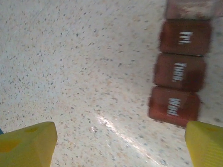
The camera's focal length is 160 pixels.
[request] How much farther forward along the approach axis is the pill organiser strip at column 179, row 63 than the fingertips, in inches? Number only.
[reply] 2.1
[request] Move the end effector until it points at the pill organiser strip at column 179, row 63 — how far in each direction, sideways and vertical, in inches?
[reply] right by 1.9; up by 0.7
